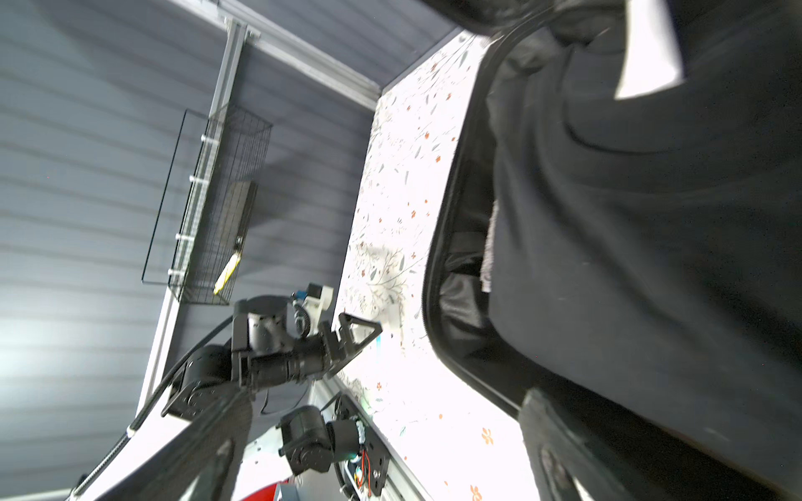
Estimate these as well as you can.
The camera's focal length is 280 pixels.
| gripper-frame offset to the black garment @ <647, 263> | Right by 0.138 m, up by 0.013 m, forward by 0.064 m |
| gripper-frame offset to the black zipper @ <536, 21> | Right by 0.145 m, up by 0.144 m, forward by 0.261 m |
